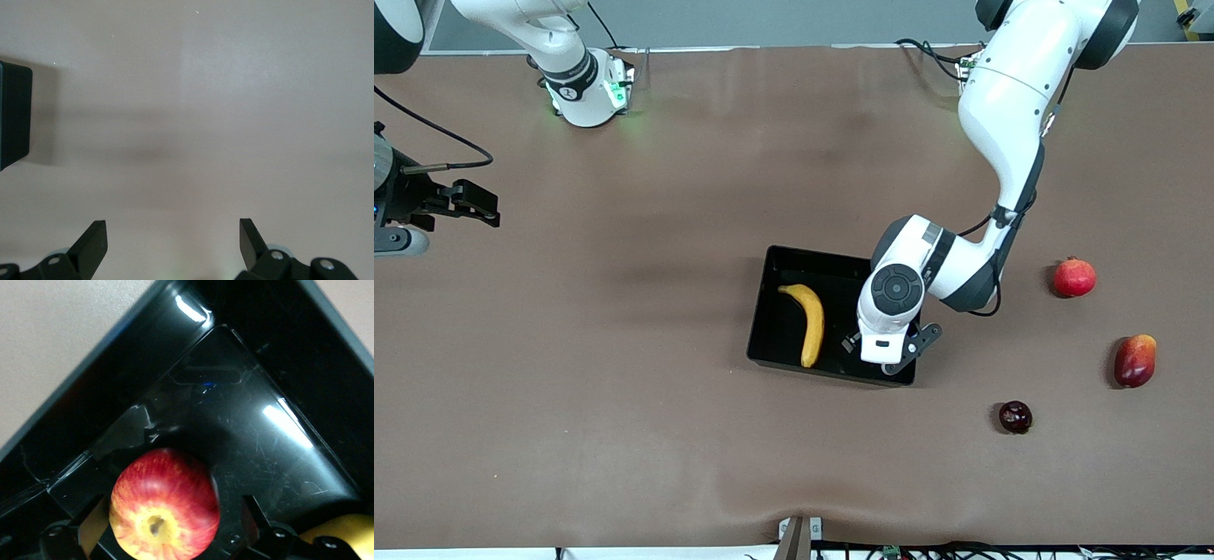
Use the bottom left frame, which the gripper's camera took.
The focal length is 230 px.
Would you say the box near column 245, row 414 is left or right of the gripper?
Right.
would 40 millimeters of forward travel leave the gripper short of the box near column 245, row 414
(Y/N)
N.
